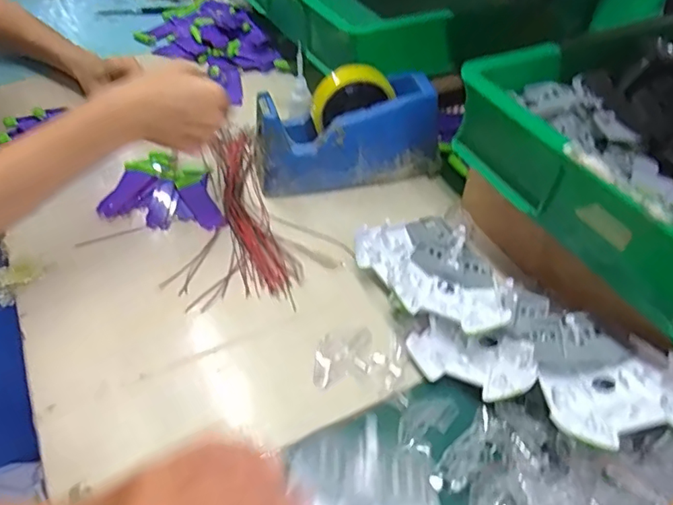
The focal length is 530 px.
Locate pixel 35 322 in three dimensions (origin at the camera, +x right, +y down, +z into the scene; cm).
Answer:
(-26.2, 6.1, 46.2)

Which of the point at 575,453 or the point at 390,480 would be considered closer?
the point at 390,480

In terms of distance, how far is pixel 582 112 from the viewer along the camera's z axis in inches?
18.16

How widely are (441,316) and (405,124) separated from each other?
0.727 feet

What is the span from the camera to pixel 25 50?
2.397ft

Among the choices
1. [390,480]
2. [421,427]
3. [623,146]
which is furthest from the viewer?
[623,146]

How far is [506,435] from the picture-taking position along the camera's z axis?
0.391 meters

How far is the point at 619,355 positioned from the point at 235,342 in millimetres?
306

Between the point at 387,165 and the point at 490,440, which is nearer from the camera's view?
the point at 490,440

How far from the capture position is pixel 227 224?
551mm

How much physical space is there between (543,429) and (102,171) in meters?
0.508

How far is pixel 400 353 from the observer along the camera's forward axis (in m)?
0.446

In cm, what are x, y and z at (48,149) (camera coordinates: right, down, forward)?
(-23.4, -8.4, 43.1)

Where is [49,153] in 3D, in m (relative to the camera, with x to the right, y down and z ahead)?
(-0.235, -0.081, 0.436)

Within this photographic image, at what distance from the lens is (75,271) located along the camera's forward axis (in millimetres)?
507

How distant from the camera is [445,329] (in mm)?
458

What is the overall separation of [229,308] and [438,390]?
0.195 meters

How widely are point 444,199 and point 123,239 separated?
0.347m

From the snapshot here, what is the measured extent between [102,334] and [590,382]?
0.397 metres

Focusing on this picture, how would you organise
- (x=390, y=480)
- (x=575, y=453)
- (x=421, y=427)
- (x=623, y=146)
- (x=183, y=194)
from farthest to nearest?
(x=183, y=194) → (x=623, y=146) → (x=421, y=427) → (x=575, y=453) → (x=390, y=480)

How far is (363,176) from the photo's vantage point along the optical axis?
58.8cm

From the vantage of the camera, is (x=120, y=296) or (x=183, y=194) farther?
(x=183, y=194)

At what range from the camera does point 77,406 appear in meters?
0.410
